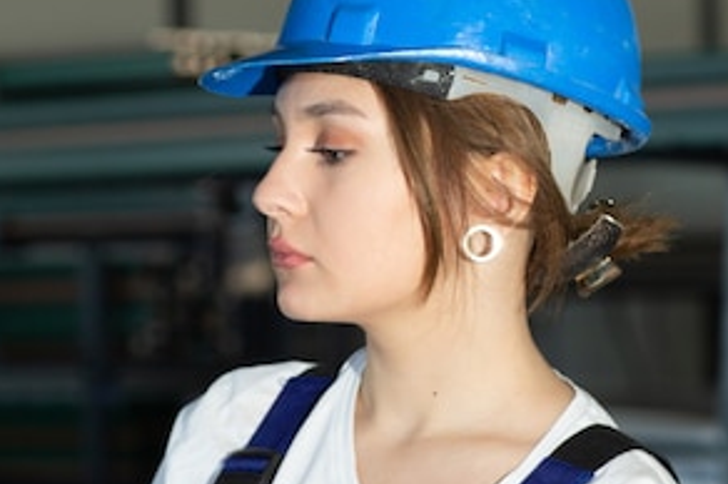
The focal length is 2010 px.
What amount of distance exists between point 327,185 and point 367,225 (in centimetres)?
4

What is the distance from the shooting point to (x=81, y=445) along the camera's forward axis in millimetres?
5006

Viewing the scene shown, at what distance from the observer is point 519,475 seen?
1.26 m

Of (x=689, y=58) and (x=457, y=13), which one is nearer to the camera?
(x=457, y=13)

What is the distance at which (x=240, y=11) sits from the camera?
720cm

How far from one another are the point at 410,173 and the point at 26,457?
398 centimetres

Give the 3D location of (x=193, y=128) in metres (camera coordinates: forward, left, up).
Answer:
(3.83, 0.32, 0.22)

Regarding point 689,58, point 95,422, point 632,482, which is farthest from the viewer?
point 95,422

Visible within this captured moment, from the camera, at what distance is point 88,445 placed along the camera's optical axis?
4435 mm

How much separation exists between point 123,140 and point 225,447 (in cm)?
259

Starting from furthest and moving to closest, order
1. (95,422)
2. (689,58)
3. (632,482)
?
1. (95,422)
2. (689,58)
3. (632,482)

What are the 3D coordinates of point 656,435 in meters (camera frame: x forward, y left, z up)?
(4.20, -0.61, -0.40)

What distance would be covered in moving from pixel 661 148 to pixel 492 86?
2.15 metres

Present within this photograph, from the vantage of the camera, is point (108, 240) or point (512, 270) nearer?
point (512, 270)

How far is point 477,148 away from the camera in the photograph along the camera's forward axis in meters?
1.29

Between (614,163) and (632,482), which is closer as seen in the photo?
(632,482)

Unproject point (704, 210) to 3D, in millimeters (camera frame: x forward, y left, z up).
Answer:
(6615, -1098, 99)

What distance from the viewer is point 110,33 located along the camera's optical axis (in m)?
7.02

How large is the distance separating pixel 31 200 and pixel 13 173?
0.63m

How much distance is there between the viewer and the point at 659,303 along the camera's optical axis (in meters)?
8.50

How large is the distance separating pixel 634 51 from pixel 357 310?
264 millimetres

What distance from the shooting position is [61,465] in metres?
5.07

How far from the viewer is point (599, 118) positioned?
1.35 m
